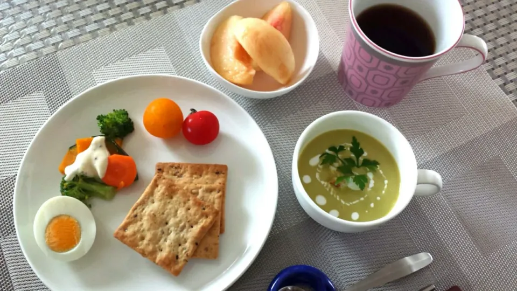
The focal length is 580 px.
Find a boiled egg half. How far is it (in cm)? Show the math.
Position in the image: (64, 228)
Edges: (51, 198), (76, 259)
Size in pixels = √((76 − 51)² + (259 − 198)²) = 66 px
True size ≈ 5.5 cm
Depth = focal length × true size ÷ size in pixels = 580 × 5.5 ÷ 66 = 48.3 cm
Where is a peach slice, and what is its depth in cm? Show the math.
Position in the image: (230, 54)
Edges: (221, 23), (240, 84)
Size in pixels = √((240 − 221)² + (84 − 23)²) = 64 px
True size ≈ 6.0 cm
Depth = focal length × true size ÷ size in pixels = 580 × 6.0 ÷ 64 = 54.4 cm
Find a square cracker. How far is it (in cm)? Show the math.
Position in the image: (166, 224)
Edges: (125, 243), (212, 206)
Size in pixels = √((212 − 125)² + (243 − 206)²) = 95 px
True size ≈ 7.9 cm
Depth = focal length × true size ÷ size in pixels = 580 × 7.9 ÷ 95 = 48.2 cm
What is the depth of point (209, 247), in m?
0.48
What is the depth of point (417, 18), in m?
0.53
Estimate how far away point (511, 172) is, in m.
0.56
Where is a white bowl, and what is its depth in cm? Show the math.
Position in the image: (394, 148)
Edges: (293, 154), (440, 179)
Size in pixels = √((440 − 293)² + (179 − 154)²) = 149 px
True size ≈ 12.7 cm
Depth = focal length × true size ÷ size in pixels = 580 × 12.7 ÷ 149 = 49.4 cm
